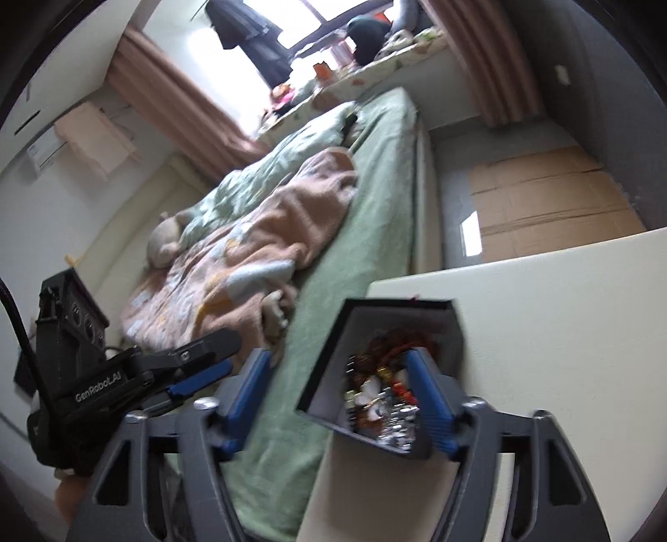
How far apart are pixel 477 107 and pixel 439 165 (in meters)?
0.519

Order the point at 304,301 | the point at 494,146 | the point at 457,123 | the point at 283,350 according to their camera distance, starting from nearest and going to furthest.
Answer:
the point at 283,350 → the point at 304,301 → the point at 494,146 → the point at 457,123

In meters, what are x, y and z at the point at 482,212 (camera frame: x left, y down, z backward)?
(-0.560, -0.289, -0.853)

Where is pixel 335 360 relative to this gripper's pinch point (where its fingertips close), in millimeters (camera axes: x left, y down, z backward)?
(3, 28, -94)

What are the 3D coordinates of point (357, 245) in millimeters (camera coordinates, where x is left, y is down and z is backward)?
(-32, -64, -393)

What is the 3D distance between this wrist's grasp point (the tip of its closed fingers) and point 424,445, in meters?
0.089

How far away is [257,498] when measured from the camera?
206 millimetres

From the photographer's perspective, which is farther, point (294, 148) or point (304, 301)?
point (294, 148)

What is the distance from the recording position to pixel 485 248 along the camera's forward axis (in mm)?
756

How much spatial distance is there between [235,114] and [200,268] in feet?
5.770

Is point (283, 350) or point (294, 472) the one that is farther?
point (283, 350)

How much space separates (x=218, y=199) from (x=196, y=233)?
9.32 inches

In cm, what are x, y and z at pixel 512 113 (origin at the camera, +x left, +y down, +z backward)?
(-96.6, -95.6, -92.1)

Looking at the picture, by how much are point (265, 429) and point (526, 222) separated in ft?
3.108

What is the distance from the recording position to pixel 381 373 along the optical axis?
20.0 cm

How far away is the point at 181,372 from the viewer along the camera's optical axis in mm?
113

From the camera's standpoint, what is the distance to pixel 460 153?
1.156 meters

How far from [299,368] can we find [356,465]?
0.470ft

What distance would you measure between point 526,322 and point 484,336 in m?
0.041

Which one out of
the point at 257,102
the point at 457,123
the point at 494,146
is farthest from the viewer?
the point at 257,102

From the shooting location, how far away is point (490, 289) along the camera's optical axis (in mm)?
217

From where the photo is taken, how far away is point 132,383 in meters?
0.081

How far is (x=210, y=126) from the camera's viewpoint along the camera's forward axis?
148.3 centimetres

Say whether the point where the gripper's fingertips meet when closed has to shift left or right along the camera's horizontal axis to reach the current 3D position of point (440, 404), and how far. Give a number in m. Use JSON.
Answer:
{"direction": "right", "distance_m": 0.035}

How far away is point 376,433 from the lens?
0.580 ft

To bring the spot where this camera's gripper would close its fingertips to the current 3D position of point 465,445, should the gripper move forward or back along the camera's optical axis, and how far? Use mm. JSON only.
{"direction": "back", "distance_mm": 71}
